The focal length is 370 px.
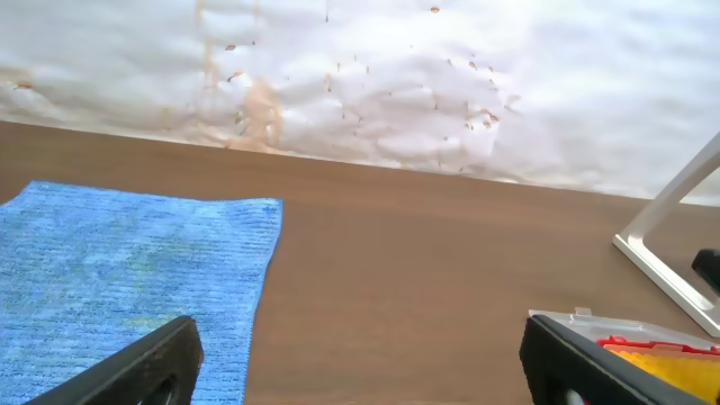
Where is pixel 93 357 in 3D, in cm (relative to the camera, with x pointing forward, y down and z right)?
(26.5, 11.2, -18.9)

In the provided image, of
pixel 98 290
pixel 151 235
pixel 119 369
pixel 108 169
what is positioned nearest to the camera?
pixel 119 369

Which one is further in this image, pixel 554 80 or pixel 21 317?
pixel 554 80

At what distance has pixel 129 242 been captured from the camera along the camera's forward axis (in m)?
0.38

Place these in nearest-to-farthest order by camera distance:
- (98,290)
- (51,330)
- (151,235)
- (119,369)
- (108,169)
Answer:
(119,369), (51,330), (98,290), (151,235), (108,169)

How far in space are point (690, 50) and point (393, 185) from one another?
497mm

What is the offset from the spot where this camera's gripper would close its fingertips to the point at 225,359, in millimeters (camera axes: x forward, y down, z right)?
(181, 83, -97)

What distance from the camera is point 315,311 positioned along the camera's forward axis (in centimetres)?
33.5

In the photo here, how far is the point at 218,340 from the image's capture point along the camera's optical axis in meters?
0.29

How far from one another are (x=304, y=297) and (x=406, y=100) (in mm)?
373

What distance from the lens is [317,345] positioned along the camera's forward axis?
0.30 meters

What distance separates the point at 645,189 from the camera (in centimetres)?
66.1

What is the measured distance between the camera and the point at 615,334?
1.134ft

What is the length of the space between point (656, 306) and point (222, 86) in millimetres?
651

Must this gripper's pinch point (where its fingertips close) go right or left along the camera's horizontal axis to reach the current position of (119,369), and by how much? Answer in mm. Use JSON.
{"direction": "left", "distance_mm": 46}

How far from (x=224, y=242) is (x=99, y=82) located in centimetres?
40.2

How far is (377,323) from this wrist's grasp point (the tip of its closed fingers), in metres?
0.25

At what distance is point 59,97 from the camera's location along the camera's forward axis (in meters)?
0.59

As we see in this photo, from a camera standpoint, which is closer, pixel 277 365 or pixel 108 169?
pixel 277 365

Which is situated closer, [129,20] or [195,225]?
[195,225]

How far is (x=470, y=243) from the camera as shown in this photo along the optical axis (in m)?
0.47

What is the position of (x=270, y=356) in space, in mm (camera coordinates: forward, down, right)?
(287, 120, -64)

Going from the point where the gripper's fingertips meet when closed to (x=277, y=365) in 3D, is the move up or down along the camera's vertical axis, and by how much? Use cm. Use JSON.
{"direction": "down", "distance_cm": 8.9}

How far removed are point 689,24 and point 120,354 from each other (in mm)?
778

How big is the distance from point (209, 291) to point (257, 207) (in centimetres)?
14.1

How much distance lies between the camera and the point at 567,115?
0.60 m

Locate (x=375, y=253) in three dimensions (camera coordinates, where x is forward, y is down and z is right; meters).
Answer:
(0.421, 0.057, 0.027)
